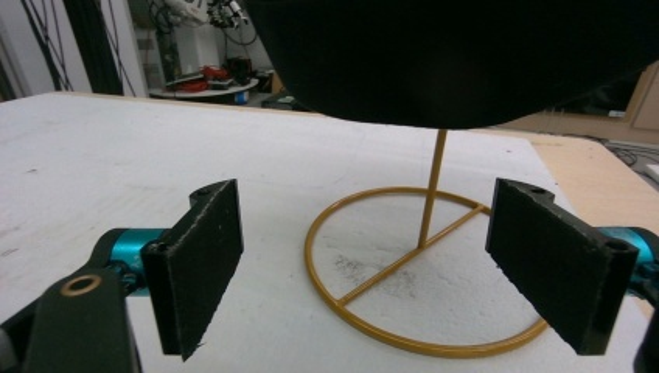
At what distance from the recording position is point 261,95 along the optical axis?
10.593 ft

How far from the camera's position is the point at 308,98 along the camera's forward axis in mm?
107

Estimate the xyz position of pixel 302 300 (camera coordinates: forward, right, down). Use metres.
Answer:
(0.187, -0.015, 0.064)

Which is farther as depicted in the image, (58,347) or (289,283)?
(289,283)

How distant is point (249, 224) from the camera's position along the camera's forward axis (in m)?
0.252

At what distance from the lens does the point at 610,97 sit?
2.146m

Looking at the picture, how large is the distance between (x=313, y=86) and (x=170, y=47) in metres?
3.281

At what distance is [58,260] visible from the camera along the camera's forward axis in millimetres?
214

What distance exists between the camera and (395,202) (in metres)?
0.281

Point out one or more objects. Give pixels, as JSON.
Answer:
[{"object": "hat", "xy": [457, 53]}]

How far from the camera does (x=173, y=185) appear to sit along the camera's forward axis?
305mm

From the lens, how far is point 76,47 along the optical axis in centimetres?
129.9

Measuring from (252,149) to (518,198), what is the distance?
1.061ft

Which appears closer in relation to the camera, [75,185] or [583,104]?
[75,185]

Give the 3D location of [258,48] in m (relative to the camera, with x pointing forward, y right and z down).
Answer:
(3.294, -0.691, -1.339)

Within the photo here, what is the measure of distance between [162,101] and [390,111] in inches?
22.40

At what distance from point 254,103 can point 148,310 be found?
2990 millimetres

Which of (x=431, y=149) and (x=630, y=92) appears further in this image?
(x=630, y=92)
